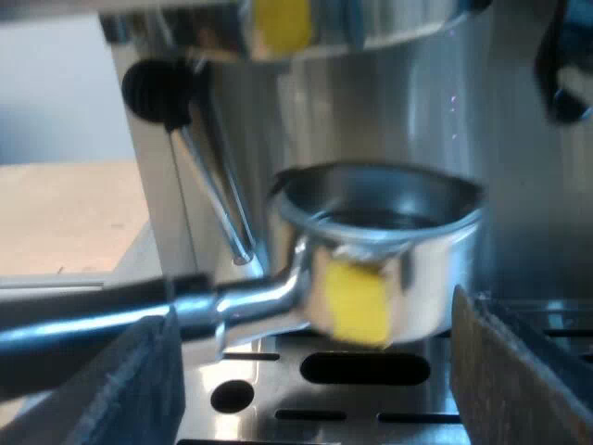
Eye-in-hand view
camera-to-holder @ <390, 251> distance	14.2cm
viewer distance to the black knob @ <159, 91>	22.6cm
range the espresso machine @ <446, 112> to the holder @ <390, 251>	11.5cm
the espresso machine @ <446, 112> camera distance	23.6cm
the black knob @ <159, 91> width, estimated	2.8cm
